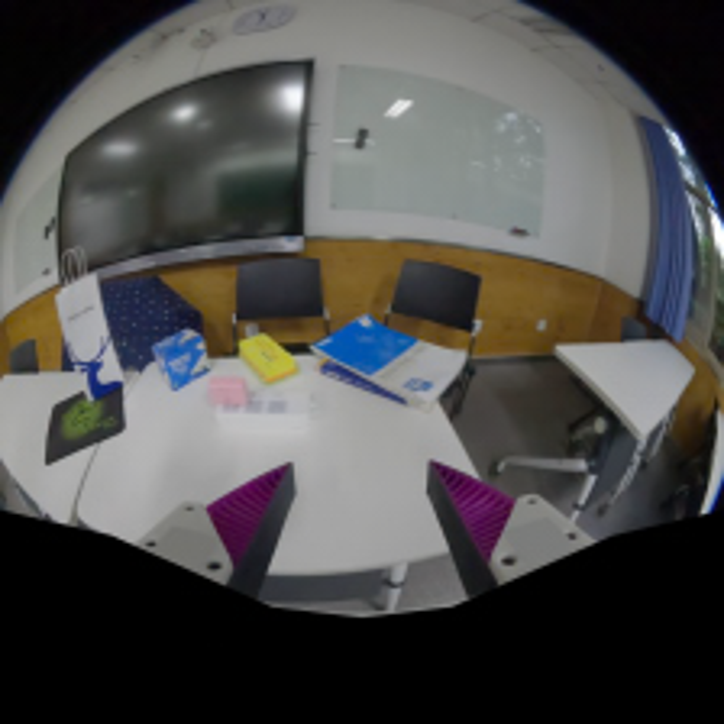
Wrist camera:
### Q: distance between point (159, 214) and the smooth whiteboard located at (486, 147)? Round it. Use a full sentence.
The Euclidean distance from point (159, 214) to the smooth whiteboard located at (486, 147) measures 197cm.

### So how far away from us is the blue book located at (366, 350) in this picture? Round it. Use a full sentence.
The distance between the camera and the blue book located at (366, 350) comes out to 67cm.

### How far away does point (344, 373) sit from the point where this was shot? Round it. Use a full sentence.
From where the picture was taken, point (344, 373) is about 61cm away.

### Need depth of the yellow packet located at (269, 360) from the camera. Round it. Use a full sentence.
The z-distance from the camera to the yellow packet located at (269, 360) is 59cm.

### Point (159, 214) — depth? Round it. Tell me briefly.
Point (159, 214) is at a depth of 107cm.

